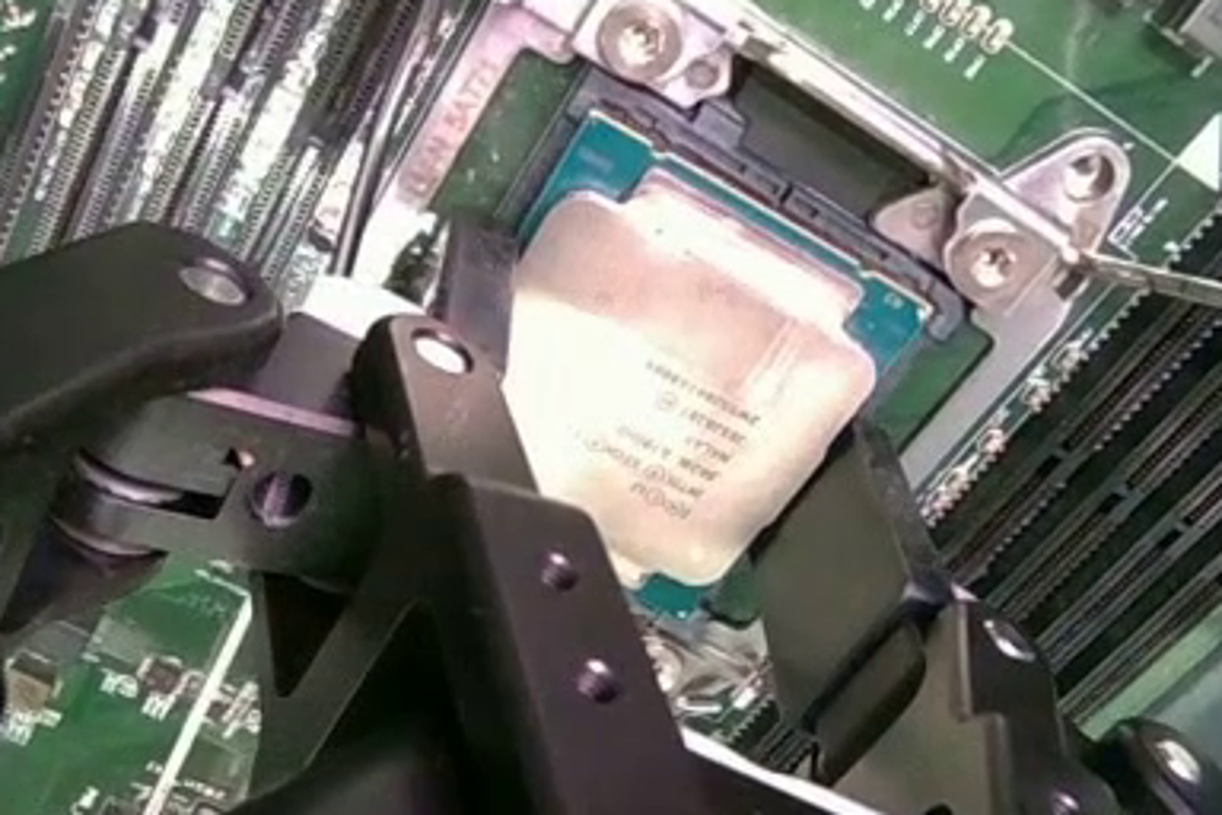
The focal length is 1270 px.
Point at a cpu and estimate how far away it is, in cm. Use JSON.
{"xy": [666, 380], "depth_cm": 14.5}
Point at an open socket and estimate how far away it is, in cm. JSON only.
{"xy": [809, 135], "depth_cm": 13.9}
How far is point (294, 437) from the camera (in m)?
0.11
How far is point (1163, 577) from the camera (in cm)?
16.6
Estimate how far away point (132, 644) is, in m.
0.18
